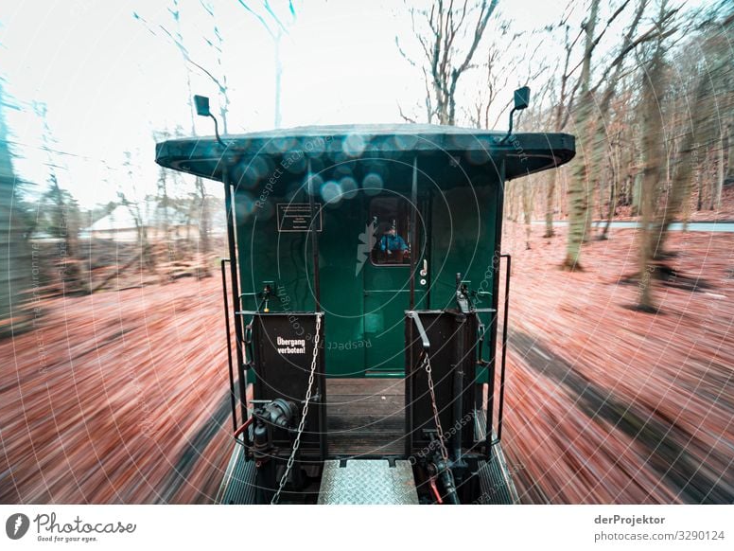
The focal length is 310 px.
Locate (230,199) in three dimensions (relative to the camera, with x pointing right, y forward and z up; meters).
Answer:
(-1.19, 2.68, 0.67)

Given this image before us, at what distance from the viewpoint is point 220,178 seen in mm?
3557

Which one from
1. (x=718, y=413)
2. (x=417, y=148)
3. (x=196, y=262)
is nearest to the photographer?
(x=417, y=148)

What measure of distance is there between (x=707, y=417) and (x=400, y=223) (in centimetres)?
581

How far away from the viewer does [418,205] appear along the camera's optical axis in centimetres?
377

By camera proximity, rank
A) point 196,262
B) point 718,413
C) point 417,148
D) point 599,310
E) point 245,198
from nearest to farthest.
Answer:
1. point 417,148
2. point 245,198
3. point 718,413
4. point 599,310
5. point 196,262

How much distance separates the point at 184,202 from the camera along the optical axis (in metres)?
12.3

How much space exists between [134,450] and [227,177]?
163 inches

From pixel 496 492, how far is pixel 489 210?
283cm

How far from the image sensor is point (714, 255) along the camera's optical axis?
13.9 m

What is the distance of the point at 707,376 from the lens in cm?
630

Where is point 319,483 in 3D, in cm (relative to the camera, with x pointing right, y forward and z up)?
(-49, 315, -212)

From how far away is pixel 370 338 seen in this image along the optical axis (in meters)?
4.11

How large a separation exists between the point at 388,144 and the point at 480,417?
3062mm

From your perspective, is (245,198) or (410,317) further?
(245,198)

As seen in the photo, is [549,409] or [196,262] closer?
[549,409]

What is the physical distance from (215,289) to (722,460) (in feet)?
77.6

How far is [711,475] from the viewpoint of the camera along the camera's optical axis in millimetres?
3759

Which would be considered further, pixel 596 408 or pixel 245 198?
pixel 596 408

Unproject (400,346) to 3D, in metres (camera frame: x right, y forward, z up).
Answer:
(0.45, 4.17, -0.96)

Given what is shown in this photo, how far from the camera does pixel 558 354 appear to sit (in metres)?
7.79

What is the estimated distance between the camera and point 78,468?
399 centimetres

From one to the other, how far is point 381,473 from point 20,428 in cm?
626
